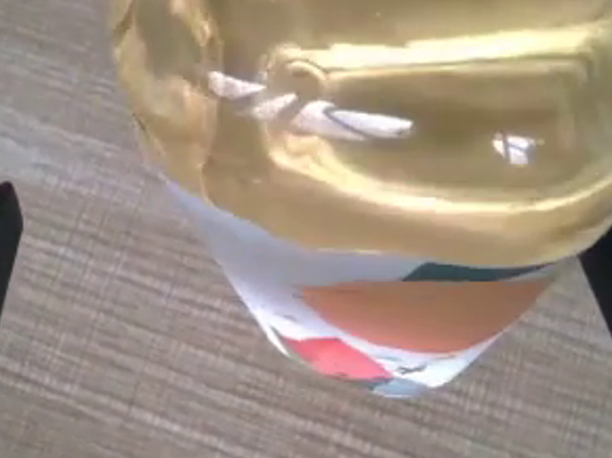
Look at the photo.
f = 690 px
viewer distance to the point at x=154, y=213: 20.5 centimeters
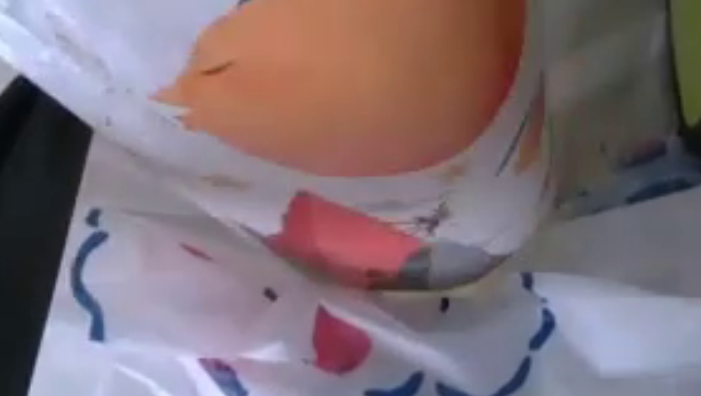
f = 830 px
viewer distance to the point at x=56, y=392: 14.1 centimeters
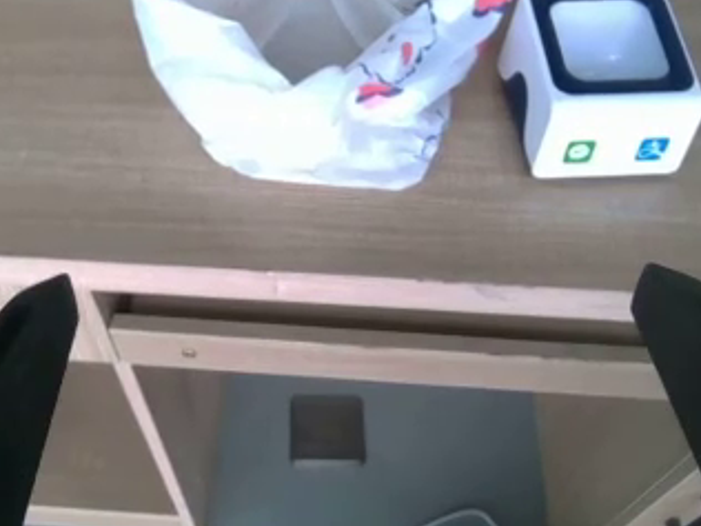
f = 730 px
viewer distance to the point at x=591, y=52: 45.7 centimeters
